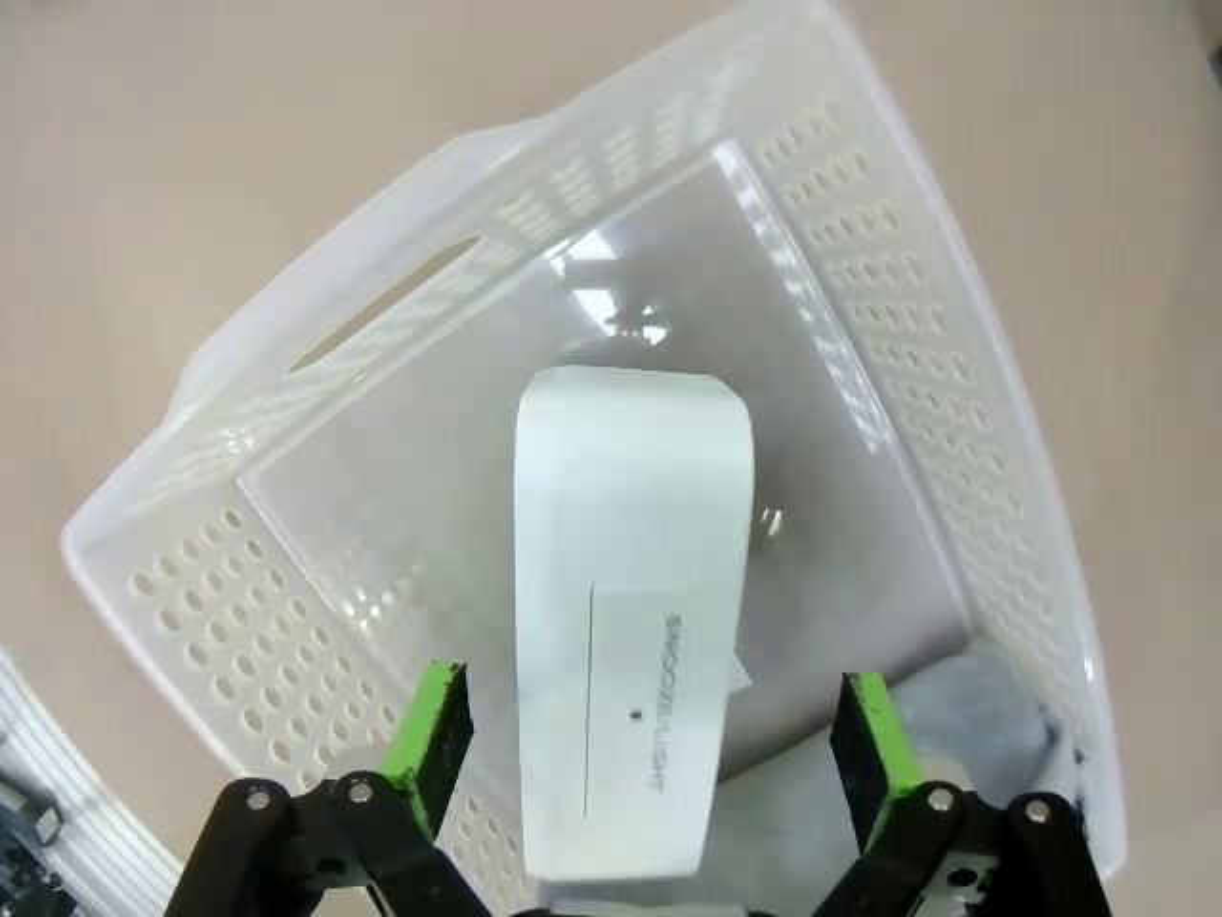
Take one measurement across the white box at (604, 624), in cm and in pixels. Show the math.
Physical size ≈ 4.6 cm
Opposite edges: (516, 624), (737, 624)
Size in the image = 737 - 516 = 221 px
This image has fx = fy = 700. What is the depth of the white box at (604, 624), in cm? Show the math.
Distance = focal length · physical size / size in the image = 700 · 4.6 / 221 = 14.6 cm
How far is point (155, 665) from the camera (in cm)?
15.4
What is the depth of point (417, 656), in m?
0.229
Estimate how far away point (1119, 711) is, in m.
0.203
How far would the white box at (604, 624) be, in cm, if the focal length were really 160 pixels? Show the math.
Distance = focal length · physical size / size in the image = 160 · 4.6 / 221 = 3.3 cm
